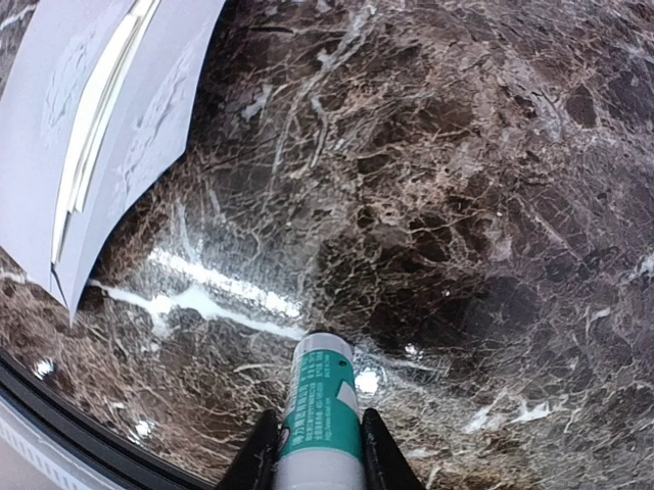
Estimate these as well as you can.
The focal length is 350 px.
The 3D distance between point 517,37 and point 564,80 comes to 25 mm.
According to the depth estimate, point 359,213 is 126 mm from the camera.
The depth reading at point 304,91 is 121 mm.
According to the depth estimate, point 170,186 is 135 mm from the camera.
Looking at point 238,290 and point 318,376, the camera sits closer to point 318,376.
